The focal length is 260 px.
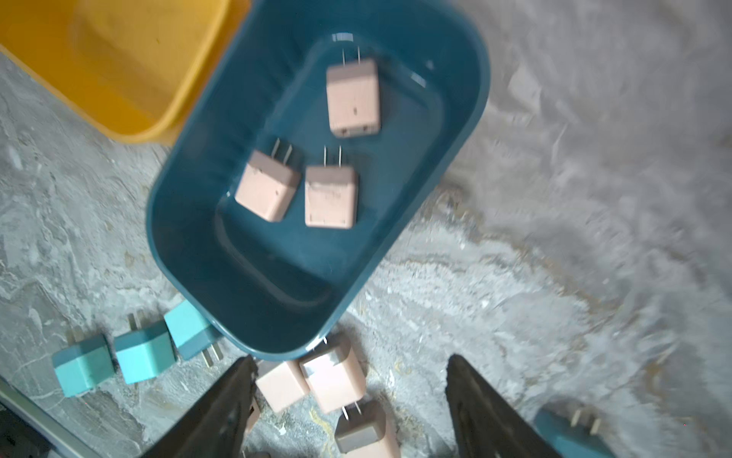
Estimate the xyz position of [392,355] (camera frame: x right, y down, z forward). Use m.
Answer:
(0.034, 0.108, 0.229)

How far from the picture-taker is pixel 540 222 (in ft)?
0.67

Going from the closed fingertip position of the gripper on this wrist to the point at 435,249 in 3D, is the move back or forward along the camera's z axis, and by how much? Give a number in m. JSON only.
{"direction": "forward", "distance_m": 0.126}

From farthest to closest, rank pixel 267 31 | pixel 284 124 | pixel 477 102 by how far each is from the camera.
pixel 284 124 → pixel 267 31 → pixel 477 102

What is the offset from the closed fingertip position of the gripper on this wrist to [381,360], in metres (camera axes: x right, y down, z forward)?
(0.024, 0.062, 0.136)

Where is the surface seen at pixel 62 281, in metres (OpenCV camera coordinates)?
(-0.349, 0.061, 0.306)

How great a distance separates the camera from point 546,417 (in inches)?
7.96

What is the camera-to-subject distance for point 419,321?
0.735 feet

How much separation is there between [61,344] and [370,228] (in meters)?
0.39

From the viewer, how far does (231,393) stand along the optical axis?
0.08 m

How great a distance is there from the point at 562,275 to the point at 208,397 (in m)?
0.24

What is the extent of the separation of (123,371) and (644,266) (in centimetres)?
46.5

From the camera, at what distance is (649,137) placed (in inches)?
7.54

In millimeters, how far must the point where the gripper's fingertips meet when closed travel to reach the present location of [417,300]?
141

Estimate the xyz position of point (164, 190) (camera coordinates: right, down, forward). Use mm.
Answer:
(-143, -26, 193)

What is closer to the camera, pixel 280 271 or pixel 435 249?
pixel 435 249

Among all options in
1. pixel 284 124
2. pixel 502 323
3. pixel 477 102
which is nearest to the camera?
pixel 477 102

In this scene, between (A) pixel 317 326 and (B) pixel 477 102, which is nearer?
(B) pixel 477 102

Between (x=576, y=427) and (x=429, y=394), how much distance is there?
0.361 ft

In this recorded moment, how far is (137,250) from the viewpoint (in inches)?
11.23

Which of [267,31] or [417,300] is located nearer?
[267,31]

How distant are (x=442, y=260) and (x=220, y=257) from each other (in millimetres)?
203

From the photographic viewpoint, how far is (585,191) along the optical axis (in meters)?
0.20

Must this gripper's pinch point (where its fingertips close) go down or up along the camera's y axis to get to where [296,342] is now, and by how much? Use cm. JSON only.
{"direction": "down", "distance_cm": 2.9}

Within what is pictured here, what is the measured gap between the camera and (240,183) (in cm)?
22.7

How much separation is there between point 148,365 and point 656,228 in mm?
446

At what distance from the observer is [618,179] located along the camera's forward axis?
0.640 ft
